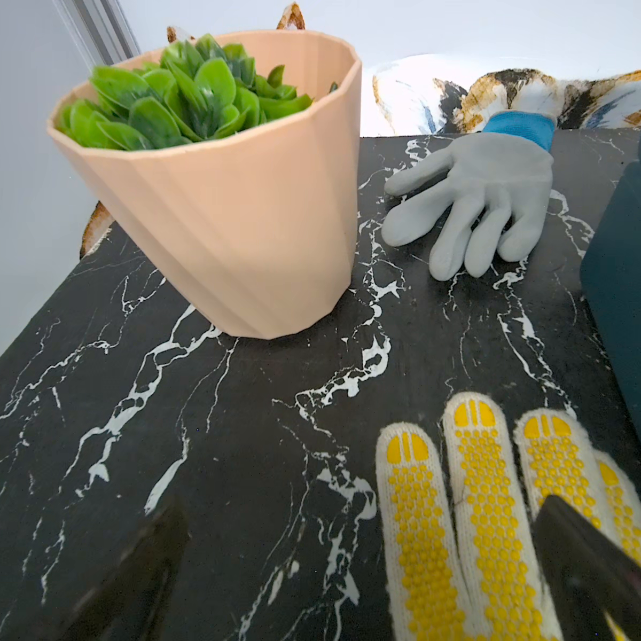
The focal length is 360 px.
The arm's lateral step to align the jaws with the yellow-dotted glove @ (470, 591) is 3.9 cm to the right.
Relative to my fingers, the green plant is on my left.
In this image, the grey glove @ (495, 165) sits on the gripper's right.
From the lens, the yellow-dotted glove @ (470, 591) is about 13.1 cm away.
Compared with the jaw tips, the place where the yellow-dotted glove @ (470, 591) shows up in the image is lower.
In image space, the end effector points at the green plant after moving up.
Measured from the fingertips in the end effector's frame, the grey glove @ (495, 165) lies 10.2 cm to the right, 5.8 cm up and 23.4 cm forward.
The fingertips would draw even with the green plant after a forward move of 10.1 cm.
